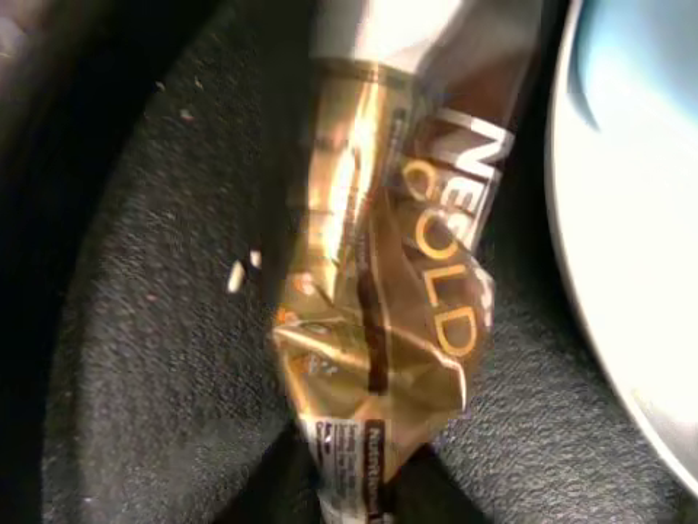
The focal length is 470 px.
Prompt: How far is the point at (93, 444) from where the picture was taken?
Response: 0.107 m

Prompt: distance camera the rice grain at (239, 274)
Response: 0.110 m

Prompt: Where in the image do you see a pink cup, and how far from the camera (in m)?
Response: This image doesn't seem to have a pink cup in it.

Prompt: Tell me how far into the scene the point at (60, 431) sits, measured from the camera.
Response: 0.106 m

